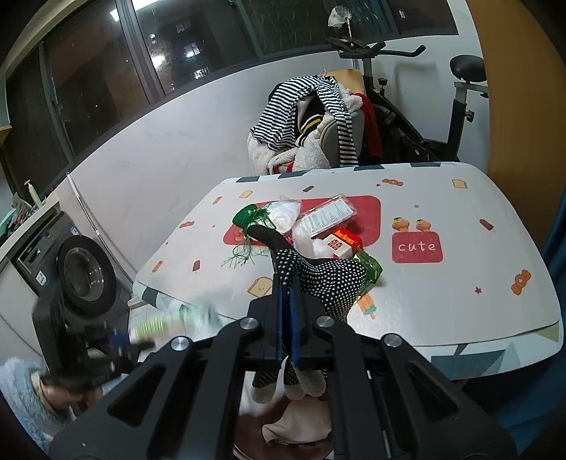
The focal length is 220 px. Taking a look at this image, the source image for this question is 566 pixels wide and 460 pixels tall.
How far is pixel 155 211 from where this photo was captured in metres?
1.20

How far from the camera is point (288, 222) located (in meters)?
0.44

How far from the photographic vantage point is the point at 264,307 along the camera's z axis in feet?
0.30

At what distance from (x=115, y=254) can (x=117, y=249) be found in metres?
0.05

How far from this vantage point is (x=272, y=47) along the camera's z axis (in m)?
1.19

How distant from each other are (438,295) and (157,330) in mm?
376

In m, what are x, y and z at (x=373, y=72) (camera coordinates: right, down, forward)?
(0.638, -1.098, 1.161)

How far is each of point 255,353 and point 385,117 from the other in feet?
4.22

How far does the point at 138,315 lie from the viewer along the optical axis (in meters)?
1.12

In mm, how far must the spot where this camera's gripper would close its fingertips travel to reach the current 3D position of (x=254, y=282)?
283

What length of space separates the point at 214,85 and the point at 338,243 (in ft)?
3.88

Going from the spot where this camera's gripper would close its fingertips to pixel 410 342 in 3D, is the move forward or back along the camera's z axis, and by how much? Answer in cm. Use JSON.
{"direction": "forward", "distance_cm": 8.6}

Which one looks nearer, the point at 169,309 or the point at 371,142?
the point at 169,309

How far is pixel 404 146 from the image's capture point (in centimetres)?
96.2

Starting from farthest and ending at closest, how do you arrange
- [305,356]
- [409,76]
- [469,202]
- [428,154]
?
[409,76]
[428,154]
[469,202]
[305,356]

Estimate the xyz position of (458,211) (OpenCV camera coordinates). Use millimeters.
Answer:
(370, -32, 351)

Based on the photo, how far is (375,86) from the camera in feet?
3.31

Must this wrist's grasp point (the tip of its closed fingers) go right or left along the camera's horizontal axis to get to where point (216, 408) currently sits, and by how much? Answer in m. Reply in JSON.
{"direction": "left", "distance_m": 0.018}

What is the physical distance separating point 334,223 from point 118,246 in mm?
1439

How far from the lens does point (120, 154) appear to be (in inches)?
37.68

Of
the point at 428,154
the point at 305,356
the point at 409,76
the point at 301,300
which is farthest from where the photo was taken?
the point at 409,76

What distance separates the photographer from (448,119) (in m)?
0.86

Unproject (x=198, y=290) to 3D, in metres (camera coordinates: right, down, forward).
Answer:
(-0.182, 0.136, 0.425)

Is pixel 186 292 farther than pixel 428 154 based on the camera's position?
No

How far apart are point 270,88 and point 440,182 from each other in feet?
3.73

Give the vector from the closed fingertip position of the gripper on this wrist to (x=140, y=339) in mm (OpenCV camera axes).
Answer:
(-180, 105, 71)
